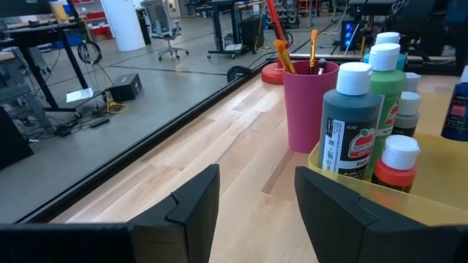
Input: How much more forward travel do the fingers need to be level with the magenta cup near (311,103)? Measure in cm.
Output: 22.2
Input: What's the horizontal offset of the magenta cup near (311,103) from the tool tip in this view? Measure in cm. Positive means right.
Output: +9.1
